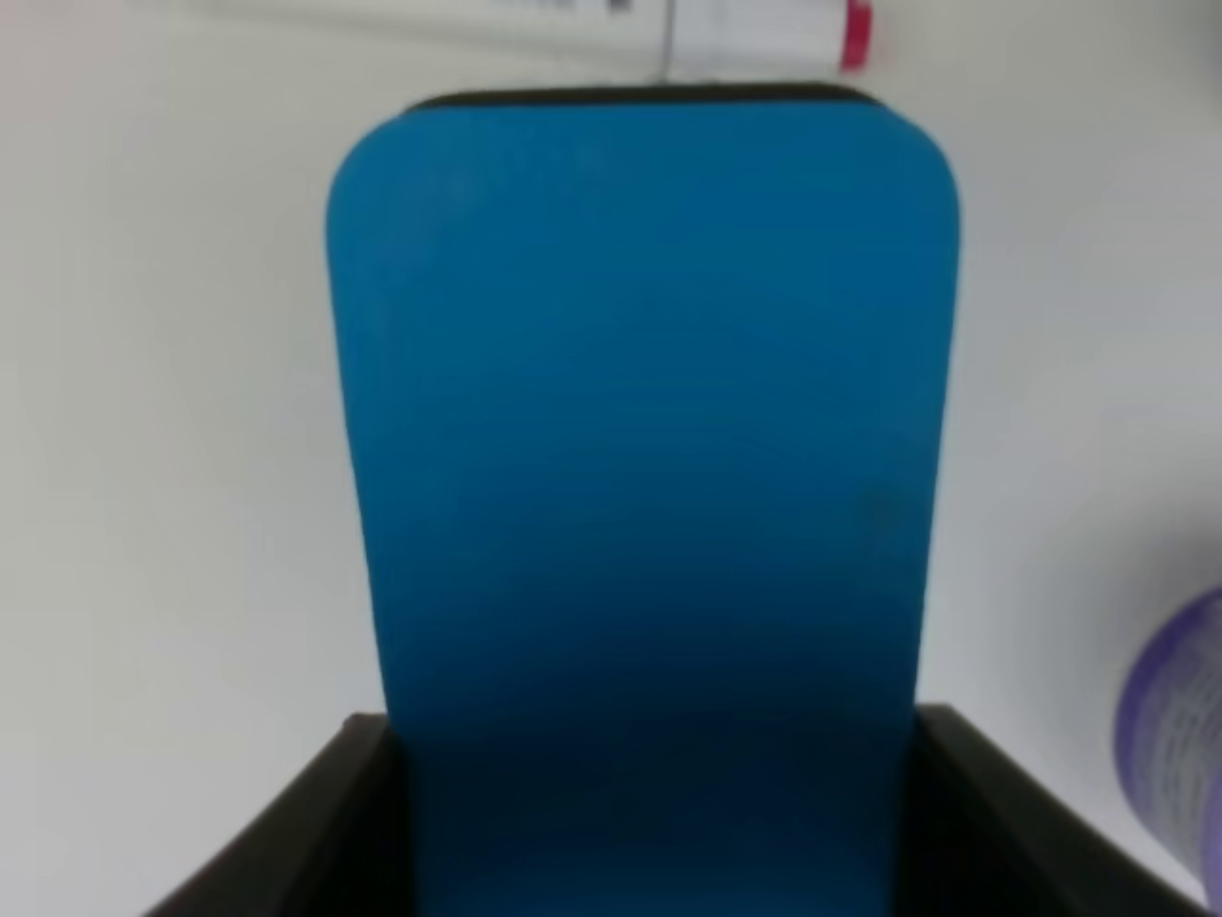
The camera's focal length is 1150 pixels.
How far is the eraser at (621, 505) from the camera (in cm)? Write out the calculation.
Actual size ~ 5.6 cm
Endpoints: (359, 505), (932, 505)
Size in pixels = 932 - 359 = 573 px
Distance from the camera = focal length * actual size / size in pixels = 1150 * 5.6 / 573 = 11.2 cm
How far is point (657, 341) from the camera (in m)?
0.107
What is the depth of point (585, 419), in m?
0.109
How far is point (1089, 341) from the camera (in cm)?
23.2
